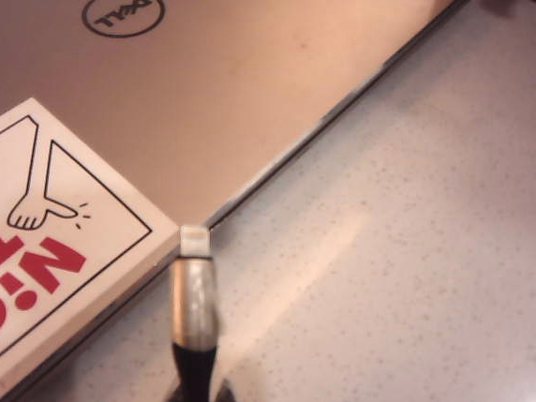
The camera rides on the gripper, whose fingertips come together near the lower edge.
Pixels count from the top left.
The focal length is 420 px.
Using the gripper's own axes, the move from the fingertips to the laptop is 47 mm to the left, 32 mm up and 106 mm forward.
